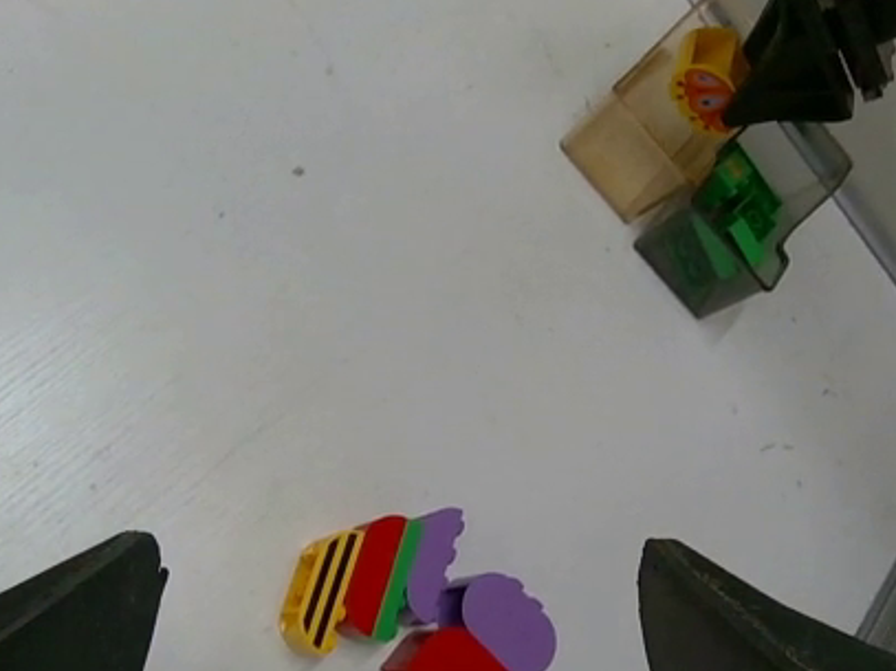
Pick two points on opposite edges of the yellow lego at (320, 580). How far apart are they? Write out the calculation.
True size ≈ 5.6 cm
Opposite edges: (303, 651), (331, 535)
Size in the image = √((331 − 303)² + (651 − 535)²) = 119 px
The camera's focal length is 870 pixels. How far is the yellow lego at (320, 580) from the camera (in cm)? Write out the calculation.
Depth = focal length × true size / size in the image = 870 × 5.6 / 119 = 40.9 cm
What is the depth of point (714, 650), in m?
0.109
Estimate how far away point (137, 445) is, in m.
0.421
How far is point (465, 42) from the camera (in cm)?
56.8
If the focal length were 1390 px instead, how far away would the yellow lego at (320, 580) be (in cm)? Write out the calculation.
Depth = focal length × true size / size in the image = 1390 × 5.6 / 119 = 65.4 cm
